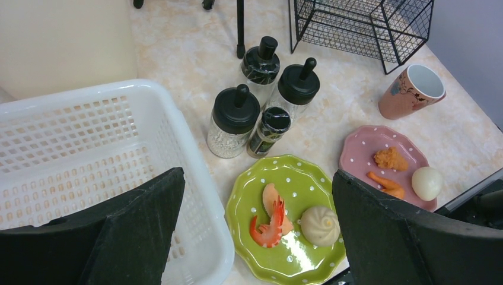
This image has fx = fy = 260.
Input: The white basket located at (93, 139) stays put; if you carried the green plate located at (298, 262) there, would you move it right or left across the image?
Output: Left
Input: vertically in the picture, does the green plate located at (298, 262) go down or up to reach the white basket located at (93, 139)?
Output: Up
